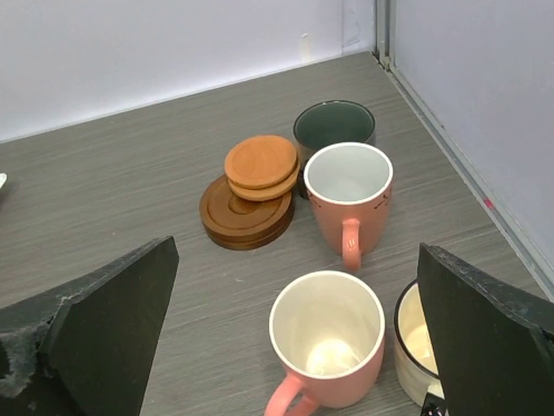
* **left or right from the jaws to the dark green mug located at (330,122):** Right
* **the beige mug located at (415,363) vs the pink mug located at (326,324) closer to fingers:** The beige mug
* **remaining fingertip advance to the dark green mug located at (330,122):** 0.313 metres
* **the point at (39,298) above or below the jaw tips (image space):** Below
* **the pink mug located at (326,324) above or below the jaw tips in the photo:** Below
